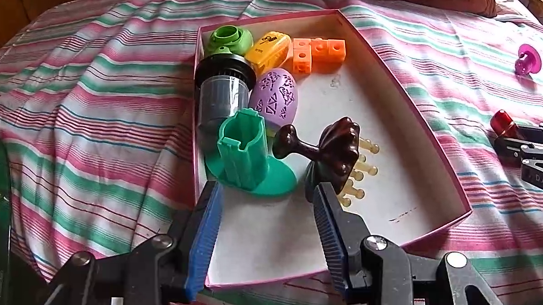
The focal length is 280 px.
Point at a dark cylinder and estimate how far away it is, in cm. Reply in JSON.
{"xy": [222, 94], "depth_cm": 22.7}
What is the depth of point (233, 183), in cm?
20.8
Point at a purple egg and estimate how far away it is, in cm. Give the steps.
Position in the image: (275, 99)
Edge pixels: (260, 77), (292, 122)
Size in the image = sqrt((292 - 260)^2 + (122 - 77)^2) = 55 px
Real size: about 5.1 cm
Distance = focal length * real size / size in the image = 280 * 5.1 / 55 = 26.0 cm
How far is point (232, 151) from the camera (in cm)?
17.3
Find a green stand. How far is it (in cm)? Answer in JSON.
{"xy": [244, 159], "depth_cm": 17.9}
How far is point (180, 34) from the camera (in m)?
0.387
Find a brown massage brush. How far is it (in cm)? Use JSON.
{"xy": [337, 148], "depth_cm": 16.9}
